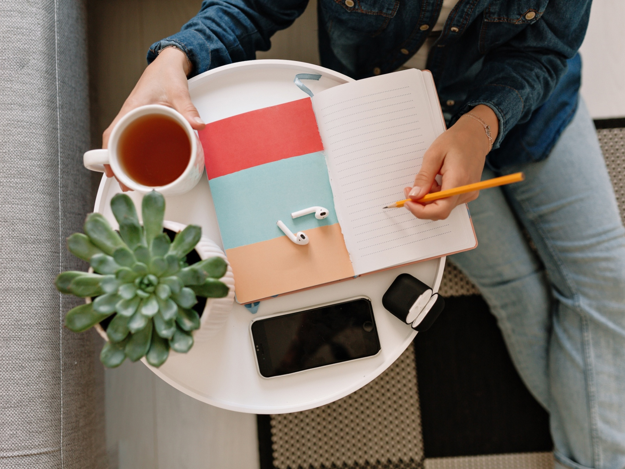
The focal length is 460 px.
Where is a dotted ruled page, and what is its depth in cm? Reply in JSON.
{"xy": [384, 169], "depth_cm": 51.5}
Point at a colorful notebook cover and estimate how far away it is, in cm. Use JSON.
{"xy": [268, 195], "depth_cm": 51.8}
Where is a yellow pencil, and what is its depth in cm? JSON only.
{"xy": [464, 189], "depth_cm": 44.1}
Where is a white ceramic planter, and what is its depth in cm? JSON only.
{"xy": [212, 305], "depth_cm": 42.3}
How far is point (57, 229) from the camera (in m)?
0.61
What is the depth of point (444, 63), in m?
0.64
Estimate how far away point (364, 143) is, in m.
0.52
